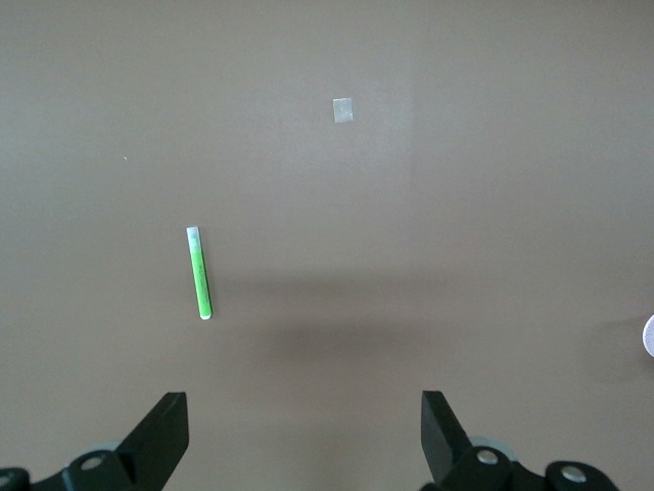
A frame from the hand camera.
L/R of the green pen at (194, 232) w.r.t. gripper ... left
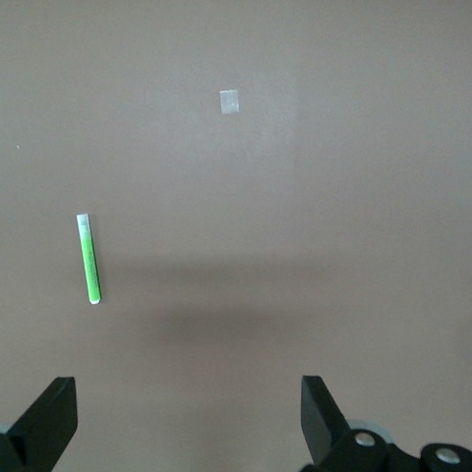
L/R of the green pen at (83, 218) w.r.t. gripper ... left
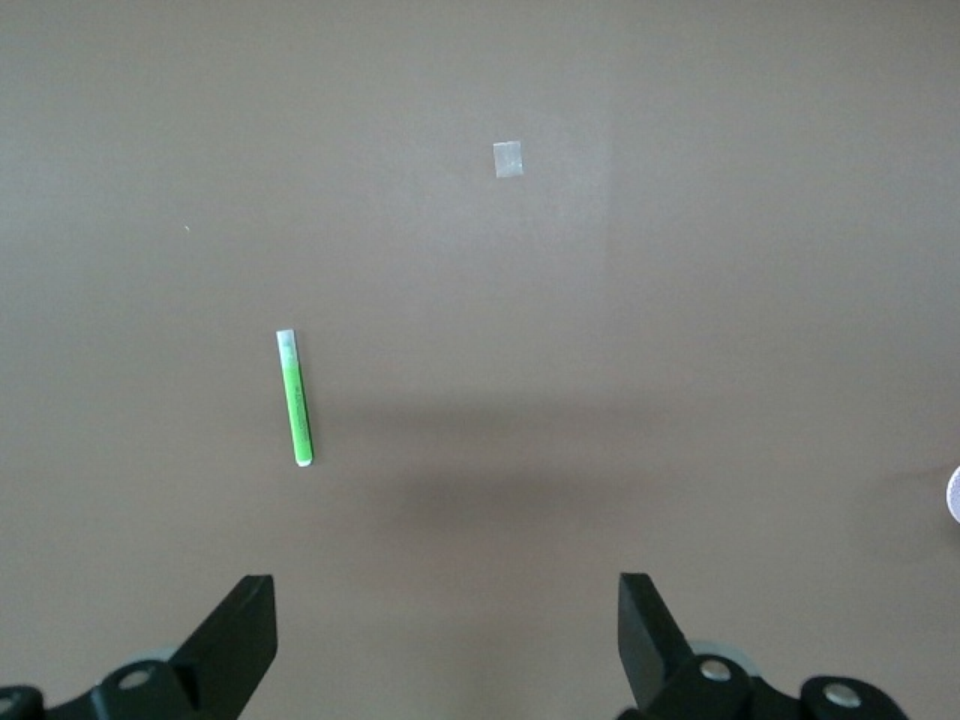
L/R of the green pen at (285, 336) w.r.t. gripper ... left
